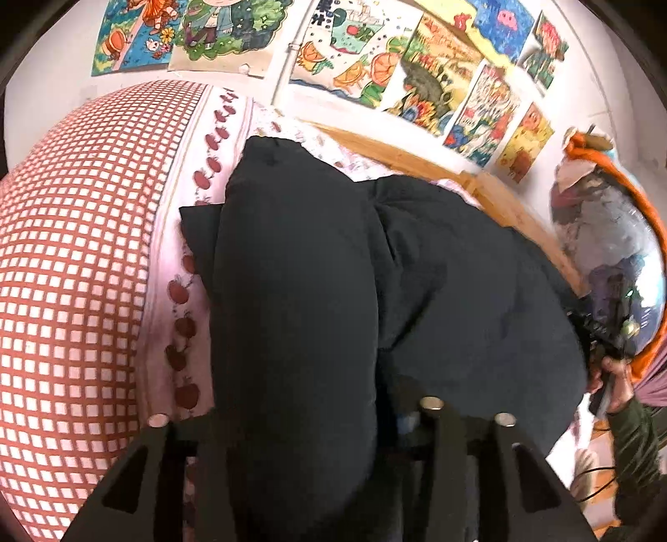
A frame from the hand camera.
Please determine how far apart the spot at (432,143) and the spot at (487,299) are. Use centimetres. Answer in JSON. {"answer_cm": 77.5}
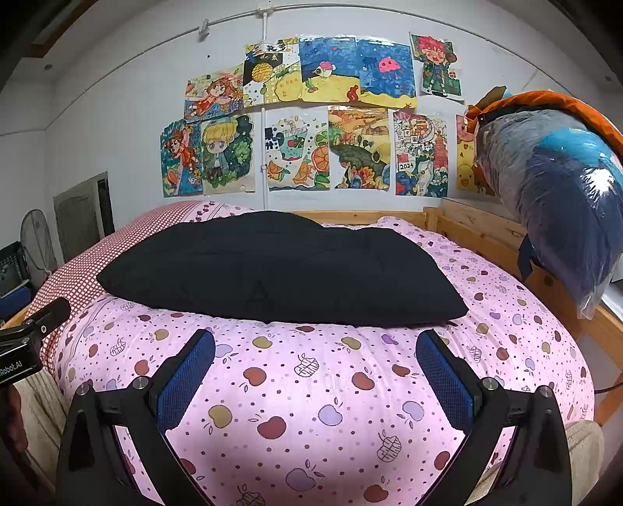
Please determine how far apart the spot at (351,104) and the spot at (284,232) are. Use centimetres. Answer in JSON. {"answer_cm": 80.0}
